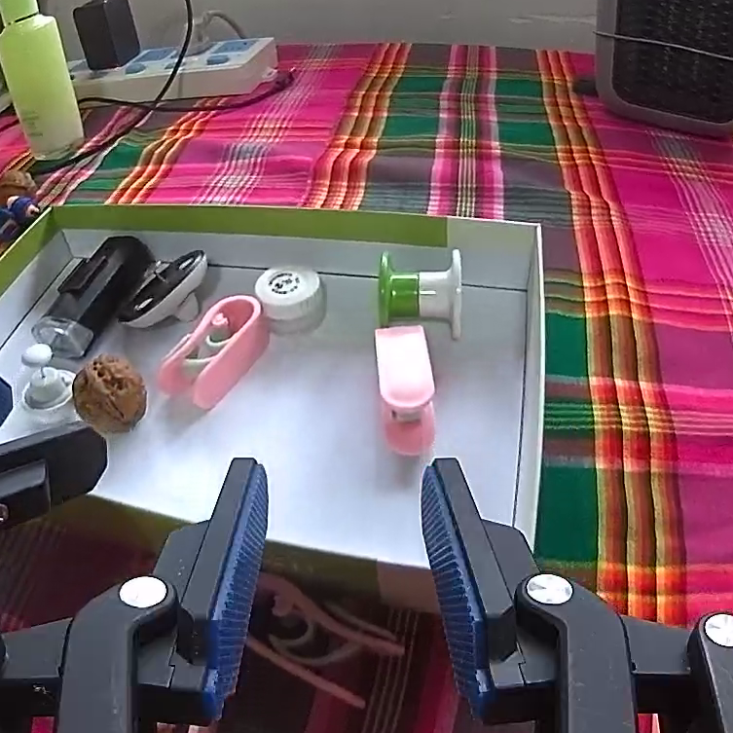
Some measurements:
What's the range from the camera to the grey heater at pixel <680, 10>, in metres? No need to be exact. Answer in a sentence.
The grey heater at pixel <680, 10> is at a depth of 0.29 m.
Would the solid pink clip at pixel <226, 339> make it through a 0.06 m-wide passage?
Yes
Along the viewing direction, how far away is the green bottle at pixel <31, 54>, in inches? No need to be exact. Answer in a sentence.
In this image, the depth of the green bottle at pixel <31, 54> is roughly 14 in.
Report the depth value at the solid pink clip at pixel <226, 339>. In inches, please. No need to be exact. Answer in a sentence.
From the lens, the solid pink clip at pixel <226, 339> is about 9 in away.
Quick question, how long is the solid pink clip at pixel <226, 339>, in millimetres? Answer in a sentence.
The real-world length of the solid pink clip at pixel <226, 339> comes to approximately 48 mm.
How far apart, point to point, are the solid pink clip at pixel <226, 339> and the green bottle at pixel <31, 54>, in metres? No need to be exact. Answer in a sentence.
The segment joining the solid pink clip at pixel <226, 339> and the green bottle at pixel <31, 54> has a length of 0.29 m.
